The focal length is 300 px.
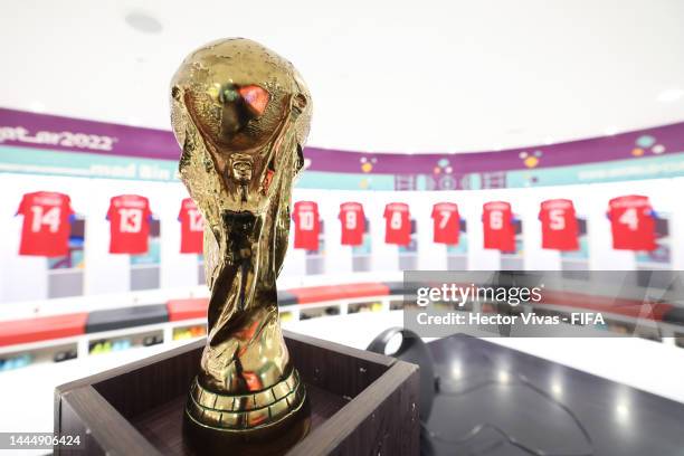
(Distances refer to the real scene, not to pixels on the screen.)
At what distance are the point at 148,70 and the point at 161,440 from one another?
298 cm

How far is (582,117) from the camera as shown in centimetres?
356

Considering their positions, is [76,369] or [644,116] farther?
[644,116]

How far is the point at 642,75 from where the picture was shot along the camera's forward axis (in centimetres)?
260

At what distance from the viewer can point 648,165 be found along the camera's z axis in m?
3.92

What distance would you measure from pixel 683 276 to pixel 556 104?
8.44 ft

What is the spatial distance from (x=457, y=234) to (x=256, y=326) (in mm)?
5279

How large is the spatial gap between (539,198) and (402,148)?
7.82 feet

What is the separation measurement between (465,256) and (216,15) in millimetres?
5658

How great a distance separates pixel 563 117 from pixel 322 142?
3.16 m

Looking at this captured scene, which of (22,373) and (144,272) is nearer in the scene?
(22,373)

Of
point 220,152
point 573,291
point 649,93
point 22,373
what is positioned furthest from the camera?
point 573,291

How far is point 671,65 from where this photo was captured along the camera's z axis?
2457mm

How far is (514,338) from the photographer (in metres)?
2.61

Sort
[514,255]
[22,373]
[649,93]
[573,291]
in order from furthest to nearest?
1. [514,255]
2. [573,291]
3. [649,93]
4. [22,373]

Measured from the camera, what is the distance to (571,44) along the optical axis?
218cm

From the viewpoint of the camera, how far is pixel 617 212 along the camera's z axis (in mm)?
4031

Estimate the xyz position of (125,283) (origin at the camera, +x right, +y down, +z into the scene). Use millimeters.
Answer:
(-2837, 726, 3900)

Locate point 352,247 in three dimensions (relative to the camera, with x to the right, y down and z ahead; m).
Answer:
(0.20, 0.37, 5.62)

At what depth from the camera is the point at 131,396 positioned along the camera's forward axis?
57 cm

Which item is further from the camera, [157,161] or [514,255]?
[514,255]

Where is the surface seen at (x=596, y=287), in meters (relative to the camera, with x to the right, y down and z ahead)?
(3.79, 0.89, 4.44)

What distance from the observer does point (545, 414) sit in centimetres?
163
